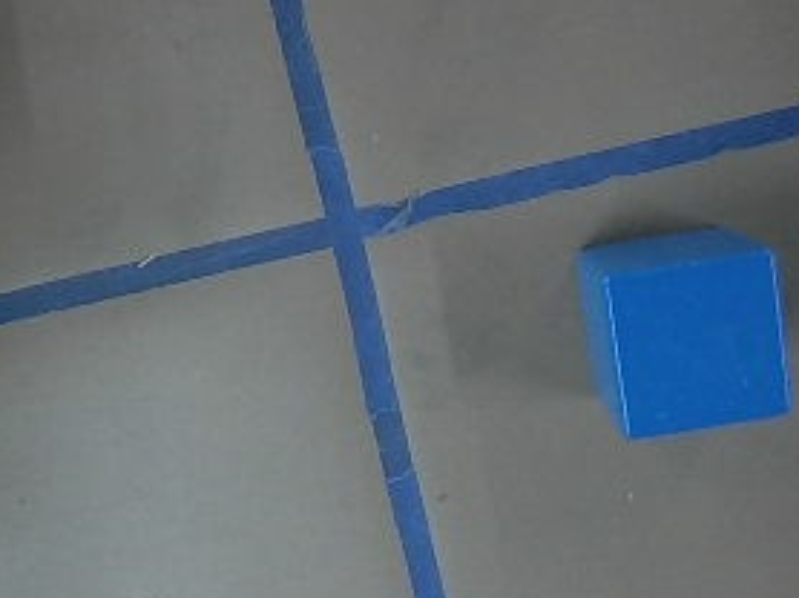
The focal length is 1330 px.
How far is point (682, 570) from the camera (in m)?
0.442
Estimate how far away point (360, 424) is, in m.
0.437
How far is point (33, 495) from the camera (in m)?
0.443
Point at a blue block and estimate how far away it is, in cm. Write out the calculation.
Location: (682, 309)
Opposite edges: (672, 237), (700, 427)
Size in pixels = √((700 − 672)² + (427 − 237)²) = 192 px
Actual size ≈ 5.8 cm
Depth = focal length × actual size / size in pixels = 1330 × 5.8 / 192 = 40.2 cm
